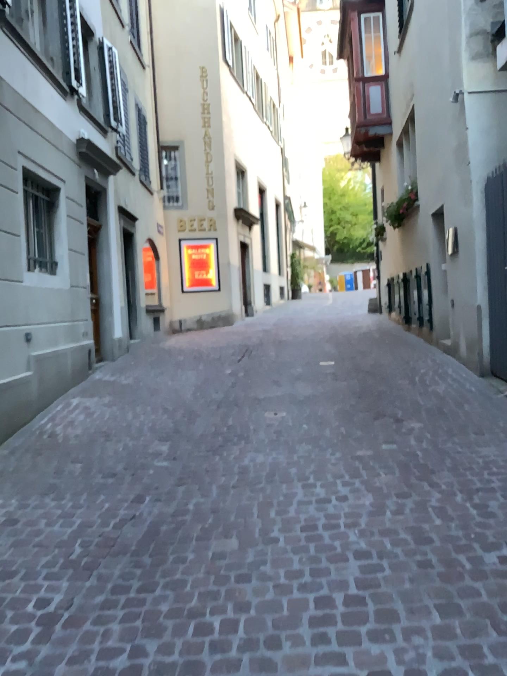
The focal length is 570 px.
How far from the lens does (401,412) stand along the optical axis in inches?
190

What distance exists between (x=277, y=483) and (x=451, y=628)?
5.27 feet

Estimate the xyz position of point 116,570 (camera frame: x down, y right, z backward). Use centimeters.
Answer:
(108, -61, -256)

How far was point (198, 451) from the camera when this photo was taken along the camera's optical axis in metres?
4.23

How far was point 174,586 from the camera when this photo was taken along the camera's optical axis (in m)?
2.38

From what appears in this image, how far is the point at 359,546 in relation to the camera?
255cm

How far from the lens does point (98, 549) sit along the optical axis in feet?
9.07

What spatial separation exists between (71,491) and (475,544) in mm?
2339

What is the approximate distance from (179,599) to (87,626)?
1.18 ft

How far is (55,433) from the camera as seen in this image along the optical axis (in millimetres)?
4809

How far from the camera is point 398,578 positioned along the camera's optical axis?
227 cm

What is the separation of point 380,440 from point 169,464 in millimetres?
1513

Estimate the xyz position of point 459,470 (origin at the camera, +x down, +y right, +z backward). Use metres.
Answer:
(0.83, 1.24, -3.38)

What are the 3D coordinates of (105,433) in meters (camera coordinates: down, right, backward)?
(0.86, -1.24, -4.79)

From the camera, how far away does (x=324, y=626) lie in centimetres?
201

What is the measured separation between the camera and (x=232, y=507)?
3160mm
